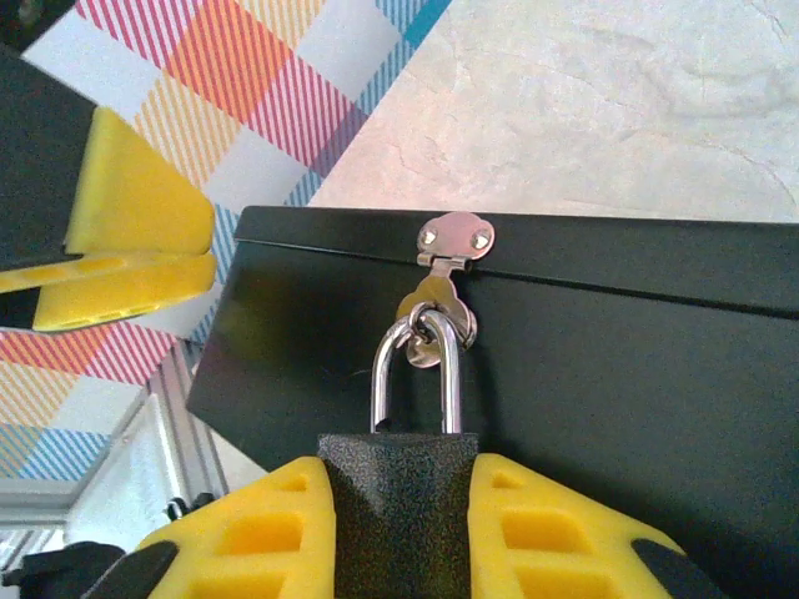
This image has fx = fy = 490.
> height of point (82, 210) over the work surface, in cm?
24.5cm
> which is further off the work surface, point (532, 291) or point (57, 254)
point (57, 254)
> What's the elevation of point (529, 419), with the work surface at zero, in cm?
17.9cm
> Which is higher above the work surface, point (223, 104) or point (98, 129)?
point (98, 129)
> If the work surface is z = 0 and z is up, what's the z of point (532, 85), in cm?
0.0cm
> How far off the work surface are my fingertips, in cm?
19.3cm
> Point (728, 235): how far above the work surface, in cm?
18.3cm
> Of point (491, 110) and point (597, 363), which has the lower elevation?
point (491, 110)
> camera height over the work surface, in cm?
27.0cm
